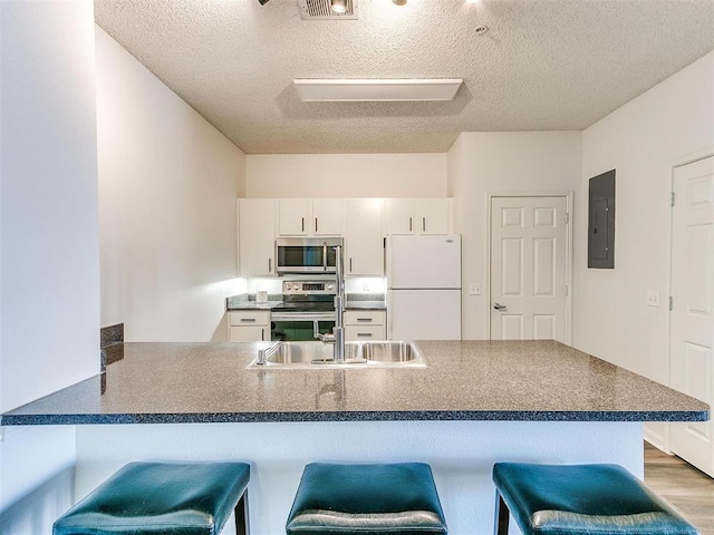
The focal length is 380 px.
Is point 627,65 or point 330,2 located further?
point 627,65

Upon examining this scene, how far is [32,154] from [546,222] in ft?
12.4

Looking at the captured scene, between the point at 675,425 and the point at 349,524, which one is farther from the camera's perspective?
the point at 675,425

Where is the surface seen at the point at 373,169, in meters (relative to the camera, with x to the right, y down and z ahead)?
(0.19, -1.14, 4.46)

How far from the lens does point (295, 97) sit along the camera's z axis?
9.37 ft

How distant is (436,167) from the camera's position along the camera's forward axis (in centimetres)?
444

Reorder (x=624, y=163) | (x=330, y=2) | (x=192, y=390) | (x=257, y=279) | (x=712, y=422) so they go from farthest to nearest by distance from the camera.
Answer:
1. (x=257, y=279)
2. (x=624, y=163)
3. (x=712, y=422)
4. (x=330, y=2)
5. (x=192, y=390)

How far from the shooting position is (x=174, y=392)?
3.95 feet

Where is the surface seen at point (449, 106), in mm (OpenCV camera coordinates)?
(728, -1275, 3016)

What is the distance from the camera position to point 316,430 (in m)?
1.35

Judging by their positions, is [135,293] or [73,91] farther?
[135,293]

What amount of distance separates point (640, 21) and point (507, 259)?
6.90ft

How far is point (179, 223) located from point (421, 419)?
244cm

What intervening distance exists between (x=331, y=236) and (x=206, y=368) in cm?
272

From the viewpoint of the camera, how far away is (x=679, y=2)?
1.82 metres

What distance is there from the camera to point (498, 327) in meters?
3.69

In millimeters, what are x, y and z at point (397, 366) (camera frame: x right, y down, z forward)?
(162, 393, 1519)

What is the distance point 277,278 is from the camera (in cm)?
442

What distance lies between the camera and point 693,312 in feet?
7.96

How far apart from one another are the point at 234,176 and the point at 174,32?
2089 millimetres

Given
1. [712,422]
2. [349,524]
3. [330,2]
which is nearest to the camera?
[349,524]

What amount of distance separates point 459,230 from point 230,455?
3056mm

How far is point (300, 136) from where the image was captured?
3793 mm
